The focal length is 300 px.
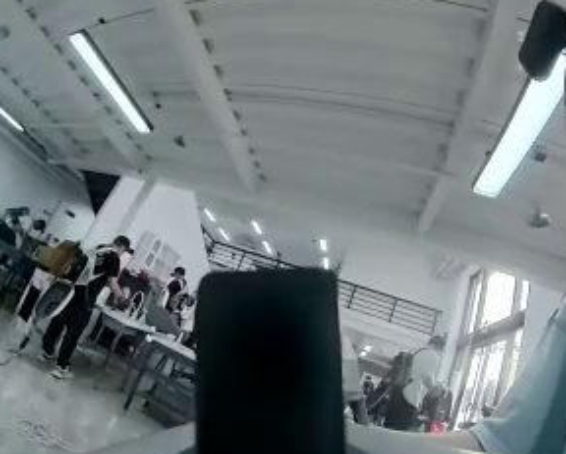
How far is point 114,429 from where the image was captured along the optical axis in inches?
78.69

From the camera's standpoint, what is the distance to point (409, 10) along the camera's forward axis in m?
1.612

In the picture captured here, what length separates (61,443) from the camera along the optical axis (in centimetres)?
145.5

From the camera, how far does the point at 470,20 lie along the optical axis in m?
1.480

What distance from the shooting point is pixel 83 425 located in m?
1.817

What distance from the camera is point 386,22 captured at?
1750 mm

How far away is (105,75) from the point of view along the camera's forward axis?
2514 mm
